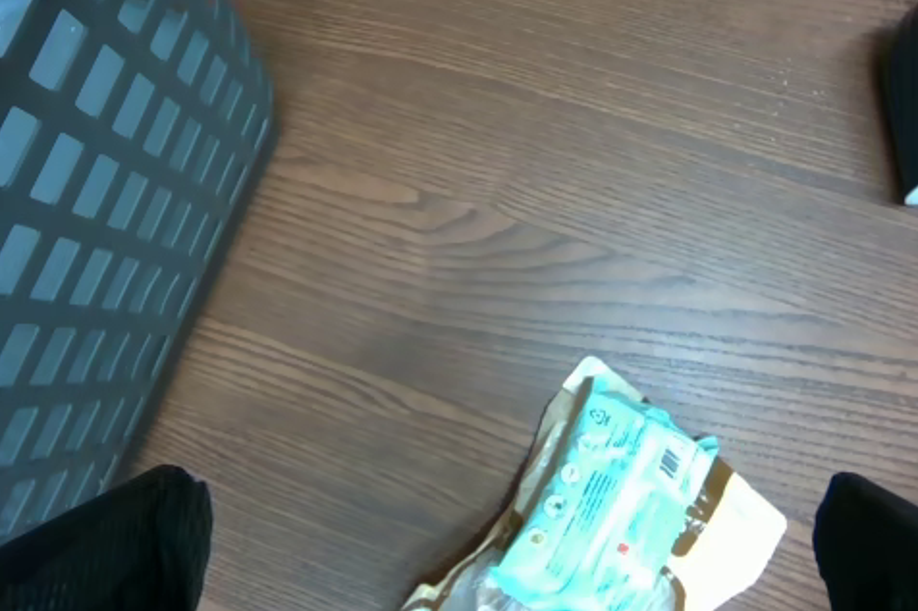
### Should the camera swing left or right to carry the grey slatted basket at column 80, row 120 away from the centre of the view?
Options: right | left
right

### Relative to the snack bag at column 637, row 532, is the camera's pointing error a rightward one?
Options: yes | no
no

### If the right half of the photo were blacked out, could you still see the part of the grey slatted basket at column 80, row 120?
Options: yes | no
yes

